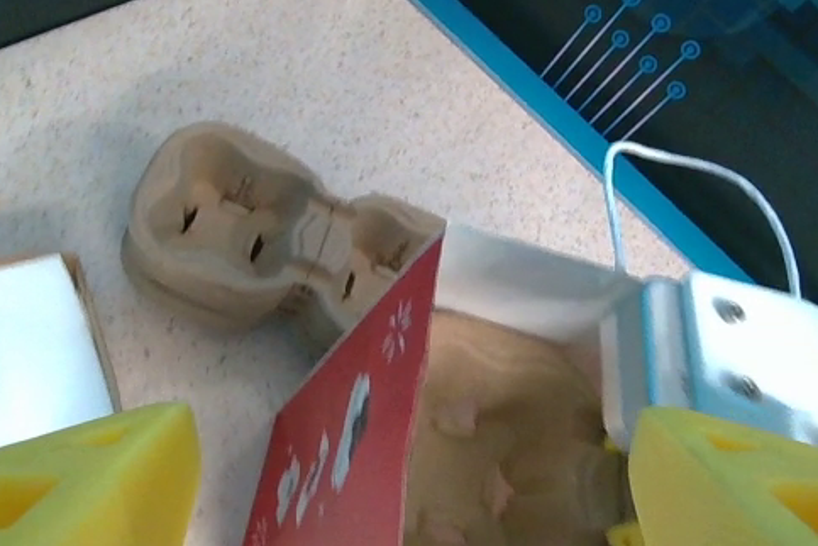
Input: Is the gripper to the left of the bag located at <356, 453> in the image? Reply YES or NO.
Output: NO
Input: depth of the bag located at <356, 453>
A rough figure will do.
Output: 23 centimetres
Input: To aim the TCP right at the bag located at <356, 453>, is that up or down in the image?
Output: down
